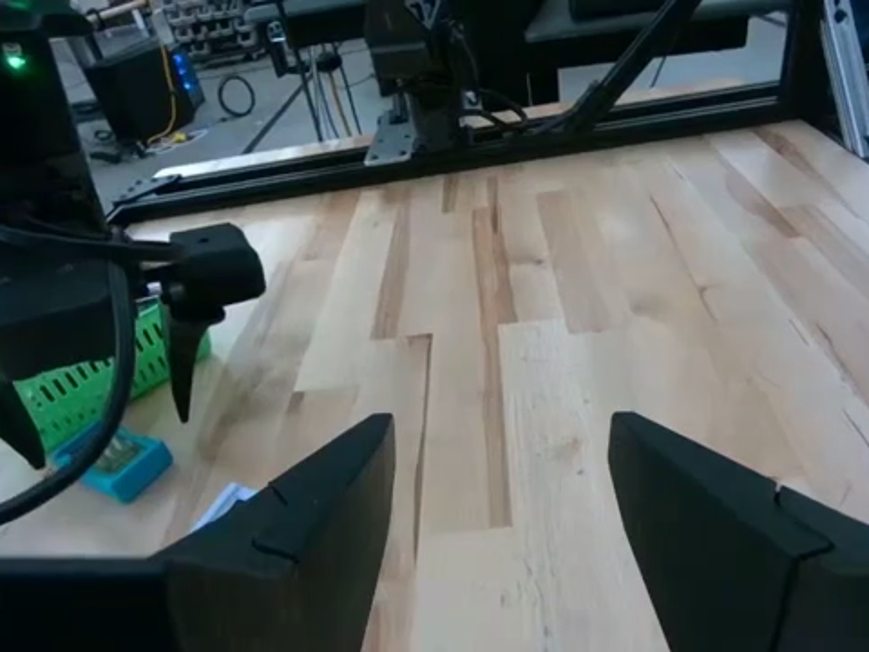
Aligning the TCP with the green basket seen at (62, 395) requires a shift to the left.
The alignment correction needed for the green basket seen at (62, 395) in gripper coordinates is 0.25m to the left and 0.10m down.
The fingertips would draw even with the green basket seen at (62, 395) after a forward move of 0.22m.
